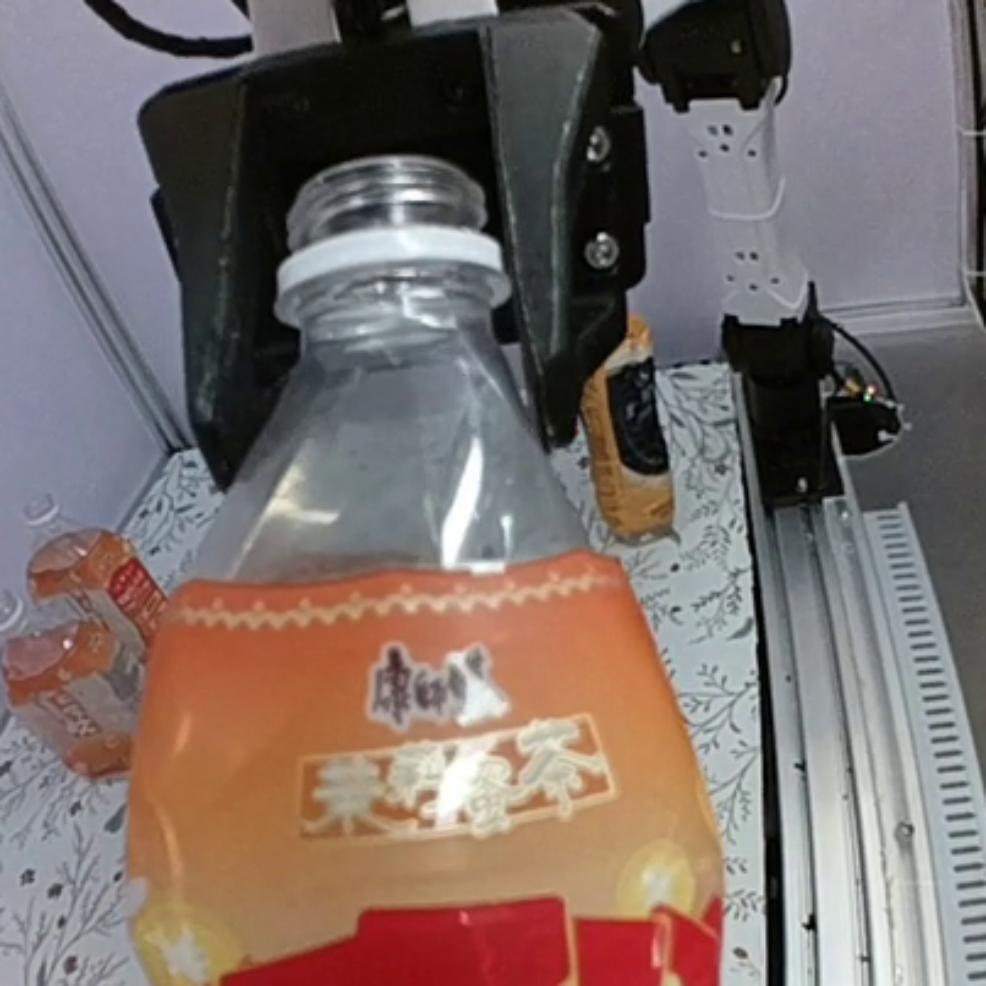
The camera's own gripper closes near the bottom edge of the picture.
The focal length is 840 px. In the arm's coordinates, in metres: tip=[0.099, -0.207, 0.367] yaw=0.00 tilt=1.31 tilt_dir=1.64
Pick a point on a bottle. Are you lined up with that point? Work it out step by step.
Bottle: pixel (424, 855)
Where the gripper would land if it went straight down: (476, 967)
Offset right in the picture ≈ 0.009 m, after correcting for the viewing angle (in raw pixels, the point is left of the landing spot)
Offset up in the picture ≈ -0.008 m, after correcting for the viewing angle (in raw pixels, the point is above the landing spot)
Picture right, in the arm's axes = (cos(yaw), sin(yaw)) = (cos(0.00), sin(0.00)) = (1.000, 0.000)
Picture up, in the arm's axes = (-sin(yaw), cos(yaw)) = (0.000, 1.000)
Move = offset right × picture right + offset up × picture up = 0.009 × (1.000, 0.000) + (-0.008) × (0.000, 1.000) = (0.009, -0.008) m
Target = tip + move = (0.099, -0.207) + (0.009, -0.008) = (0.108, -0.215) m
Length of the move = √(0.009² + (-0.008)²) = 0.012 m
Lined up (within 0.02 m)? 0.012 < 0.02, so yes
